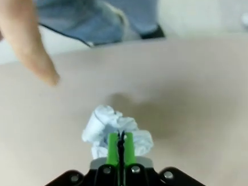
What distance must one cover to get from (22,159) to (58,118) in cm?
8.7

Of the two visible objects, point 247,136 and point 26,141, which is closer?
point 247,136

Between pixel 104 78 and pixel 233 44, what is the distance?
13.9cm

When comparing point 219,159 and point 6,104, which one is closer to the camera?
point 219,159

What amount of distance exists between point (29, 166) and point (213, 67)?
0.25 meters

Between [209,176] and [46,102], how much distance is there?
0.21 m

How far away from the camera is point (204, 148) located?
208mm

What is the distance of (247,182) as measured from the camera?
8.07 inches

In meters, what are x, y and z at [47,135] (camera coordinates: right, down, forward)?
(-0.091, 0.052, 0.235)

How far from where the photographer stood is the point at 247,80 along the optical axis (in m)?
0.19

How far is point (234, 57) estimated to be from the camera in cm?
19.2

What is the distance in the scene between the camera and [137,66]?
0.21 m

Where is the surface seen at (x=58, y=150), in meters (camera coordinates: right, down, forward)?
(-0.077, 0.070, 0.235)

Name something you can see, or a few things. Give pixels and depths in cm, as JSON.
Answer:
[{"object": "paper ball", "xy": [108, 124], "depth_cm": 16.6}]

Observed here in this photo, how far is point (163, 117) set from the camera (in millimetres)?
211

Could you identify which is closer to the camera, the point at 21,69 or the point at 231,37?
the point at 231,37

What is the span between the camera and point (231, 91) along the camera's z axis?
0.20 m

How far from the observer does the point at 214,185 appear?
0.694 ft
